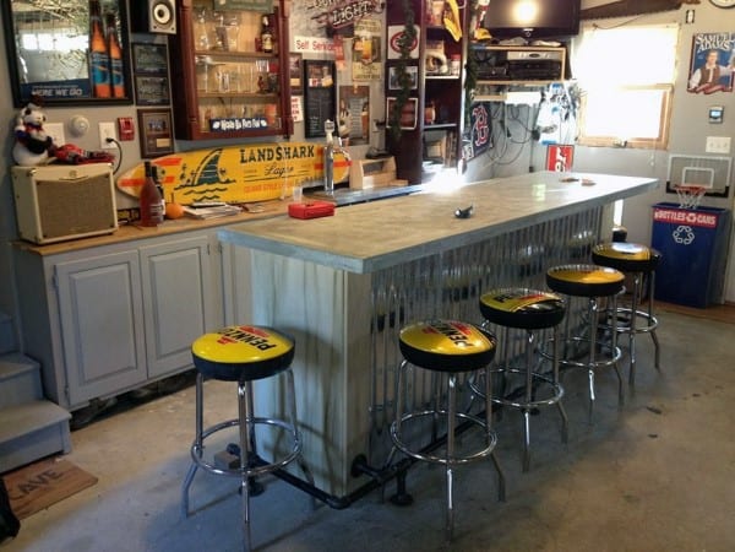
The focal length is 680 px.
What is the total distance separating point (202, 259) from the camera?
3480 millimetres

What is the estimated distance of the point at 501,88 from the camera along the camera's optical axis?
5.67 meters

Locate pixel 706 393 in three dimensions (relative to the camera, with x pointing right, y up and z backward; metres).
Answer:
(1.79, -0.62, -3.60)

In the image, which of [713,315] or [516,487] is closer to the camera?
[516,487]

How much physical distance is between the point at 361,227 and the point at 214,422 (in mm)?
1311

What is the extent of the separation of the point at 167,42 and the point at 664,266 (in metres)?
3.79

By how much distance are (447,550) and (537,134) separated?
4466mm

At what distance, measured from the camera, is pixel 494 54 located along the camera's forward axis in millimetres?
5328

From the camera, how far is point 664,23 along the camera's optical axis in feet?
16.7

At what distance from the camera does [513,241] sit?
3.28 meters

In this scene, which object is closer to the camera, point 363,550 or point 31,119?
point 363,550

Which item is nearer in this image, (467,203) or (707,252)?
(467,203)

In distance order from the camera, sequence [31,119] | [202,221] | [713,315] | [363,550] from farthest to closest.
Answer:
[713,315] → [202,221] → [31,119] → [363,550]

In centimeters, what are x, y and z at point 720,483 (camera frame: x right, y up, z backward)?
(143, -84, -275)

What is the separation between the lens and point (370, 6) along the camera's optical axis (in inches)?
179

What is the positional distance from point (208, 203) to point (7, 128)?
1.12 m

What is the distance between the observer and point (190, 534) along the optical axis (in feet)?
7.88

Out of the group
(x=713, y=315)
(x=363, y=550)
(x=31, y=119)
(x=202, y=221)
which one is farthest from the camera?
(x=713, y=315)

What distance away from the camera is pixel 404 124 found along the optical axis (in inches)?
189

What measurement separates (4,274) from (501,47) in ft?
12.7

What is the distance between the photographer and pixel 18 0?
2.99m

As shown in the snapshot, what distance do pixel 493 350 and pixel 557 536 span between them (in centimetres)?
71

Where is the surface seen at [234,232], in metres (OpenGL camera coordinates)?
(-0.49, 0.16, -2.51)
